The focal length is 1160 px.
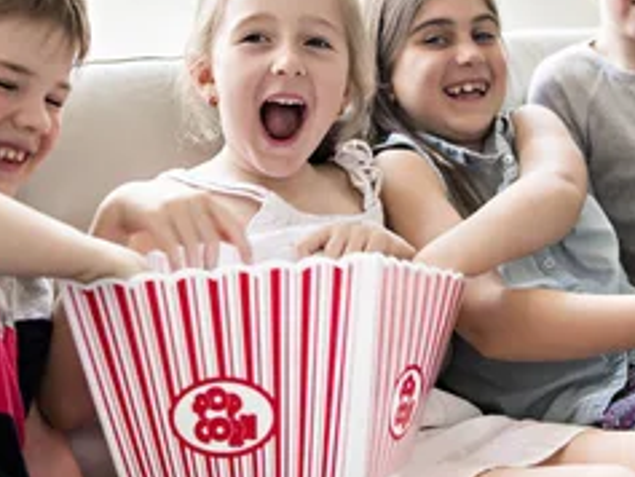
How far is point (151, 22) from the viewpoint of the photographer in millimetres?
1963

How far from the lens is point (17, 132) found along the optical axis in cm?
104

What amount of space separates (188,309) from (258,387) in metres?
0.08

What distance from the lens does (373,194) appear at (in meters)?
1.28

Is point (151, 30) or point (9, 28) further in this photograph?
point (151, 30)

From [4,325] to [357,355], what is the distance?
15.2 inches

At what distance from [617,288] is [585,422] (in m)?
0.20

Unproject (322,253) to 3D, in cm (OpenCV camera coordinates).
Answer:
(1, 1, 105)

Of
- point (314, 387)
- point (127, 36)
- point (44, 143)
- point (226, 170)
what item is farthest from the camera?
point (127, 36)

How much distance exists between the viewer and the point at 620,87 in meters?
1.59

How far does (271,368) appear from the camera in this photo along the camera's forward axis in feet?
2.85

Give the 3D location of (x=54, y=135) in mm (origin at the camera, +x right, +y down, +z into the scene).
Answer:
(-246, -98, 1098)

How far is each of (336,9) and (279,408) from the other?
0.51 m

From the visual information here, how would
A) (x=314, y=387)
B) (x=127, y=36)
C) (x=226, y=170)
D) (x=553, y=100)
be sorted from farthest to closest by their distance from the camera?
(x=127, y=36), (x=553, y=100), (x=226, y=170), (x=314, y=387)

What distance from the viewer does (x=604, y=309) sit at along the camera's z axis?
117cm

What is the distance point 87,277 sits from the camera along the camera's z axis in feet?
2.91

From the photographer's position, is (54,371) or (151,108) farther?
(151,108)

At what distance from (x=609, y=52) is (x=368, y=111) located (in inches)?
18.1

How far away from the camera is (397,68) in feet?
4.49

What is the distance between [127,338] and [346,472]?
0.20 m

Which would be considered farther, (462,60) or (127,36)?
(127,36)

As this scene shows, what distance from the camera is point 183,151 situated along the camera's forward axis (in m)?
1.35

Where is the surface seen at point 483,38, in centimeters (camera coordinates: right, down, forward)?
(20, -24, 137)
